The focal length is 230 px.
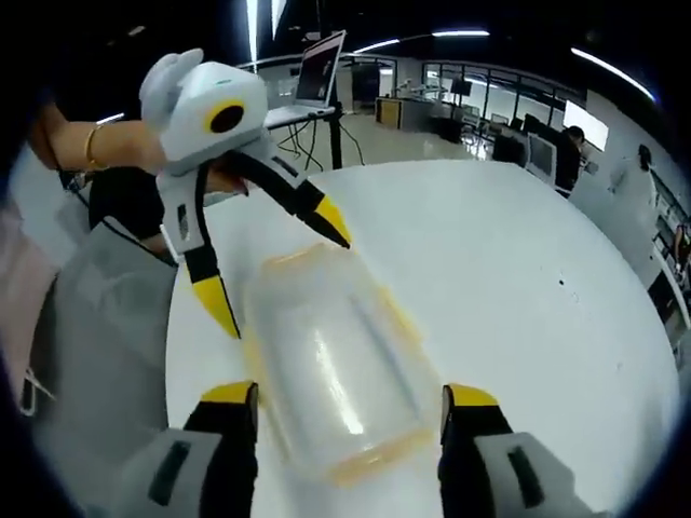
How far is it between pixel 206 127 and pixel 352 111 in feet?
19.883

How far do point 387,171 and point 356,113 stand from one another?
575.2 centimetres

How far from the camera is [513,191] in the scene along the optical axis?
0.484 metres

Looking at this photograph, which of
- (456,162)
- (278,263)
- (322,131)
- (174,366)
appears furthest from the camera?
(322,131)

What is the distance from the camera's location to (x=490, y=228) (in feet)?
1.159

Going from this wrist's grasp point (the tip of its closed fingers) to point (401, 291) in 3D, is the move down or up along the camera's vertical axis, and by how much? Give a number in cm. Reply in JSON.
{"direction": "up", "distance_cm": 3.7}

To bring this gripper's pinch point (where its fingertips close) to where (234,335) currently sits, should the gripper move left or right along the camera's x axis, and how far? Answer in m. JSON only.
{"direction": "left", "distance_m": 0.093}

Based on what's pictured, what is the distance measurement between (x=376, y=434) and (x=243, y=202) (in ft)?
1.554

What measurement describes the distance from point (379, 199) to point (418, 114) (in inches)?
175.30

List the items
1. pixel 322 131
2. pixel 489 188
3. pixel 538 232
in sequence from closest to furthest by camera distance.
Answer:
pixel 538 232, pixel 489 188, pixel 322 131

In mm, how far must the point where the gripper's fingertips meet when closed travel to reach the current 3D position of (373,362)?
82

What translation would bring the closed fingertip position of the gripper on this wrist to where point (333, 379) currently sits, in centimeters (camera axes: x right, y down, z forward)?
(-2.4, 3.8, 6.5)

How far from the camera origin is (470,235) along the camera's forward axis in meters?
0.336

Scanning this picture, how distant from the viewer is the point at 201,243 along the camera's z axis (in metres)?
0.130

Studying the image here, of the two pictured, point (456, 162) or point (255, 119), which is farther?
point (456, 162)

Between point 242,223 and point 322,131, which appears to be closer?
point 242,223

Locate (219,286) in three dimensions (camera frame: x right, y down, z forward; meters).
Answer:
(-0.086, 0.007, 0.137)

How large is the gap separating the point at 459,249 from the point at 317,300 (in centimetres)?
22.1

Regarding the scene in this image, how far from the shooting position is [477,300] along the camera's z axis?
0.816 ft

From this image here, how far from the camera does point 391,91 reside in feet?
12.341

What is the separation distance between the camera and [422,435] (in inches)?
5.89

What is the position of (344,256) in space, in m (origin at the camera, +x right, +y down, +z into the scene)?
(-0.003, -0.027, 0.307)

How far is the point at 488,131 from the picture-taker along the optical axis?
2.998 metres

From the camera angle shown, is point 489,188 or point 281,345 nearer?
point 281,345

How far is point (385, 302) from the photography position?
252 mm

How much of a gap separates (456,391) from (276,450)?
16.0cm

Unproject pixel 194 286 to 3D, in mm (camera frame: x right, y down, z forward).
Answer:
(-103, 7, 129)
